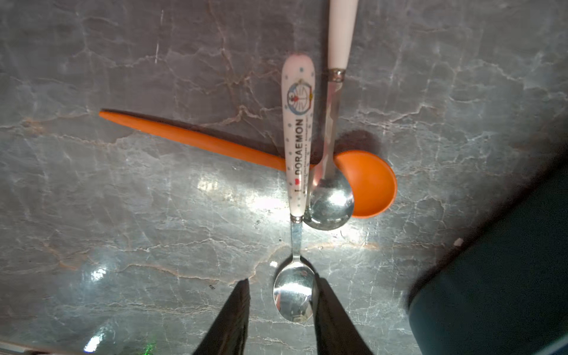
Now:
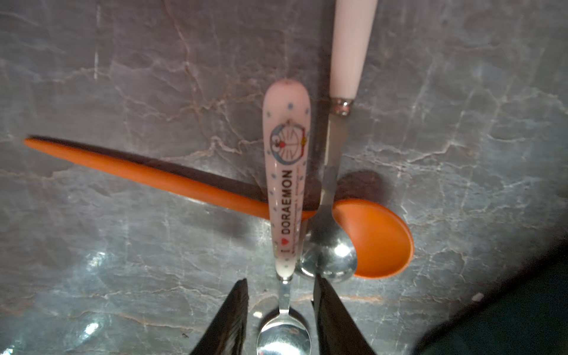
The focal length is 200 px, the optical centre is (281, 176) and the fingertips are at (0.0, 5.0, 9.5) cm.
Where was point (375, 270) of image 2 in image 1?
[369, 208]
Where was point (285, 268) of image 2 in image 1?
[297, 207]
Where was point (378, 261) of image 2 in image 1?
[371, 201]
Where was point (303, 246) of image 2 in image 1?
[311, 193]
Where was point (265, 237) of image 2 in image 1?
[280, 190]
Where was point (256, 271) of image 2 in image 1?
[272, 222]
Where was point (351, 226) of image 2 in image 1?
[349, 172]
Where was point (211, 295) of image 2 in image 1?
[235, 245]
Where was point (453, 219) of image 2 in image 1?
[430, 169]
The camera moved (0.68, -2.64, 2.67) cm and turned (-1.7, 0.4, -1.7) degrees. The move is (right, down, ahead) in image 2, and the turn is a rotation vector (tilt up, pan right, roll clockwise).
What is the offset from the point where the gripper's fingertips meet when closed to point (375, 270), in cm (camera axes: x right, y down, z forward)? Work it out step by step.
Same point in image 1: (369, 208)
Lens distortion: small
Without the rotation = (369, 208) rotated by (1.7, -0.4, 1.7) degrees = (366, 204)
Parallax in y = 204 - 270 = -66 px
Pixels from centre = 204 - 176 = 28 px
Depth = (focal length · move down - pixels from centre · move ahead) / parallax = (200 · (-2.64) - 28 · 2.67) / (-66) = (-528 - 74.76) / (-66) = -602.76 / (-66) = 9.1 cm
Right of the camera ≈ 4.3 cm
Down from the camera ≈ 4.0 cm
From the fingertips = (right, down, depth) - fingertips = (4.3, 4.0, 9.1) - (0.0, 5.0, 9.5) = (4.3, -1.0, -0.4) cm
Is that point where the fingertips would close? maybe
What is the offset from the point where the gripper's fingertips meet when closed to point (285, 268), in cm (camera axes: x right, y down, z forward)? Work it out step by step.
Same point in image 1: (297, 207)
Lens distortion: small
Without the rotation = (297, 207) rotated by (1.7, -0.4, 1.7) degrees = (295, 201)
Parallax in y = 201 - 268 = -67 px
Pixels from centre = 201 - 176 = 25 px
Depth = (focal length · move down - pixels from centre · move ahead) / parallax = (200 · (-2.64) - 25 · 2.67) / (-67) = (-528 - 66.75) / (-67) = -594.75 / (-67) = 8.9 cm
Right of the camera ≈ 0.1 cm
Down from the camera ≈ 3.8 cm
From the fingertips = (right, down, depth) - fingertips = (0.1, 3.8, 8.9) - (0.0, 5.0, 9.5) = (0.1, -1.2, -0.6) cm
Is that point where the fingertips would close? maybe
